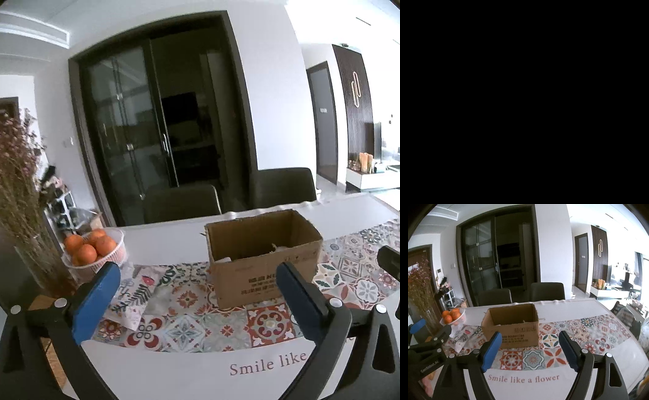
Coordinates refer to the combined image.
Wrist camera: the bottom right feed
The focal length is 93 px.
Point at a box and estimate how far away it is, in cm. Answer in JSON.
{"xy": [512, 326], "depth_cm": 33.1}
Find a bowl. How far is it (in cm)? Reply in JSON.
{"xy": [456, 320], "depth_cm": 50.5}
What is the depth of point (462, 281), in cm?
145.6
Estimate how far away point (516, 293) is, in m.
2.13
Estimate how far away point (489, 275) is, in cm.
156.9
